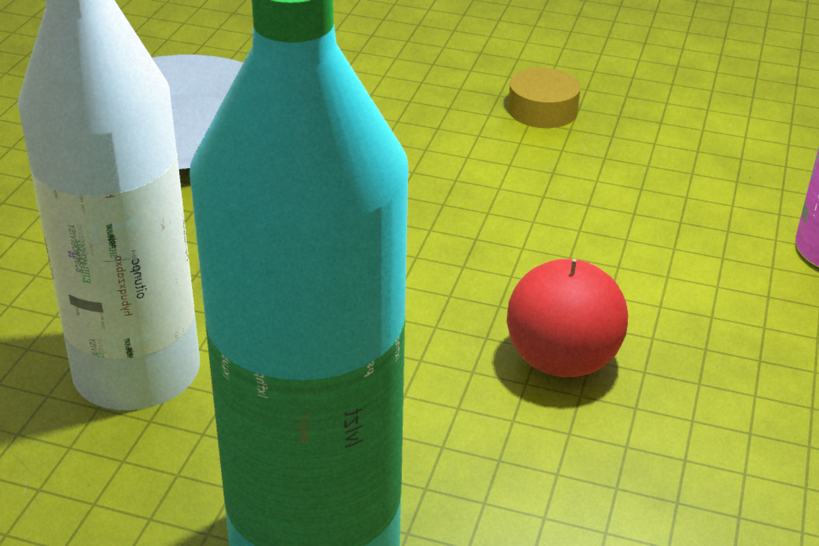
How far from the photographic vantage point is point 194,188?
19.35 inches

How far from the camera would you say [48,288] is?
0.810 m

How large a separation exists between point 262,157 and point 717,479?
352 mm

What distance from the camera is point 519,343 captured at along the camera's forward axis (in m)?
0.730

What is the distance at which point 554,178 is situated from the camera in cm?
92.3

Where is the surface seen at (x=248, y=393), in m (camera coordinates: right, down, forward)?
(-0.068, 0.051, 0.531)

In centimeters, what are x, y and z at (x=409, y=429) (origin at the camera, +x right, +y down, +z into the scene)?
(0.0, 9.0, 71.4)

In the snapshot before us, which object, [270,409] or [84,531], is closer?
[270,409]

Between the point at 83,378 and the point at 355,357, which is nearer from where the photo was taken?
the point at 355,357

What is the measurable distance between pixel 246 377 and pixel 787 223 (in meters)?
0.497

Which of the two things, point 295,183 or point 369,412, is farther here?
point 369,412

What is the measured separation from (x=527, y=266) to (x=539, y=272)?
0.348 feet

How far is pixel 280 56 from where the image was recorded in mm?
459

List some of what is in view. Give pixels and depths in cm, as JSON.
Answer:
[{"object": "cylinder", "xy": [543, 97], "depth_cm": 97.1}]

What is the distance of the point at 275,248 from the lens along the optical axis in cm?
47.7

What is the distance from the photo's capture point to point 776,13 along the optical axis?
114.8 centimetres

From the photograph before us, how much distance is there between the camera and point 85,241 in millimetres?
649

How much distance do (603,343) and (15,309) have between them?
14.55 inches
